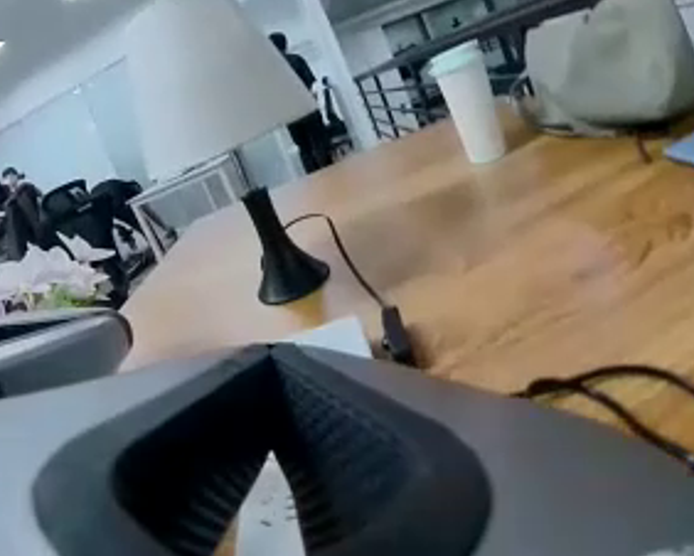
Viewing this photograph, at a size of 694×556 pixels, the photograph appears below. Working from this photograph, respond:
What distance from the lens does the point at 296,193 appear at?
90.5 cm

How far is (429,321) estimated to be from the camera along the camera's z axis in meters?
0.336

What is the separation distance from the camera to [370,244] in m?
0.507

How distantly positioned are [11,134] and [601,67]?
19.078 ft

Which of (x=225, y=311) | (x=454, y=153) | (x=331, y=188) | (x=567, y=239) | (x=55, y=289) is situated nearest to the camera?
(x=55, y=289)

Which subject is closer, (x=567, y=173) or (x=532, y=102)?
(x=567, y=173)

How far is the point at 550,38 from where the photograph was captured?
525 mm

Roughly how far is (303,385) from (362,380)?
0.018m

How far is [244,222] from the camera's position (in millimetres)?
836

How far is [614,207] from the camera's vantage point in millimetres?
353

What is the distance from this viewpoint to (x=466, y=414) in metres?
0.078

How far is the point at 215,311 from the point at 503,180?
1.446ft

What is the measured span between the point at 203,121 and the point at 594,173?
17.98 inches

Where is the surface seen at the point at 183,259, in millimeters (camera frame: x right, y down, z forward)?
(-344, -27, 749)

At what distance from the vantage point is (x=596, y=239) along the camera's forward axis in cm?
32.7

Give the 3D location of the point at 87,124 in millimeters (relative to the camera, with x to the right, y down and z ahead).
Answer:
(-3111, -1702, 3497)

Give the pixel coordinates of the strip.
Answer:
(269, 544)

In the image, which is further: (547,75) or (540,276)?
(547,75)
